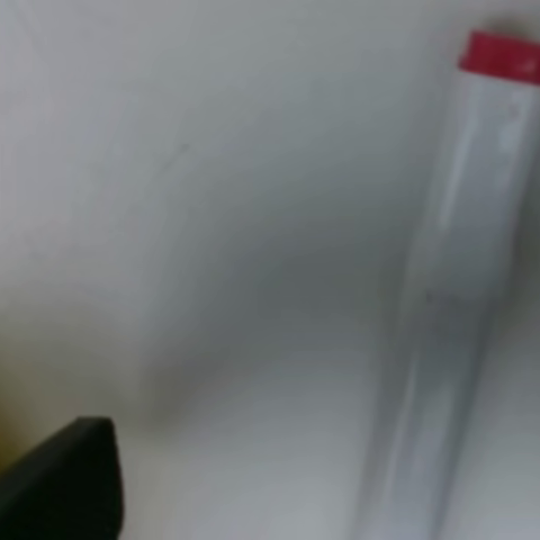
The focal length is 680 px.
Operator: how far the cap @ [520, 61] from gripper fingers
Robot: 69 millimetres.
